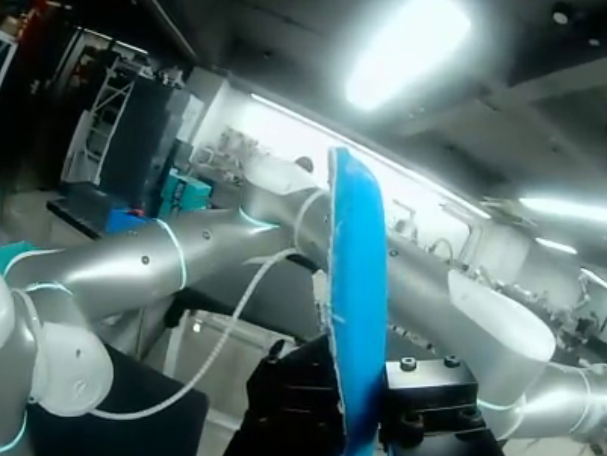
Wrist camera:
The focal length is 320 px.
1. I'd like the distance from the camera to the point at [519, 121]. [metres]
2.562 metres
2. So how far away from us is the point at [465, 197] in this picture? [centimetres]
468.4 centimetres
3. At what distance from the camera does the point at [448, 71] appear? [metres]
2.416 metres
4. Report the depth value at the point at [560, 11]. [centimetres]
109.5 centimetres
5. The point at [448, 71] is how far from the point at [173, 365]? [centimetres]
300.6 centimetres
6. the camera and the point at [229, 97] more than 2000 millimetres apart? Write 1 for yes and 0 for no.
1
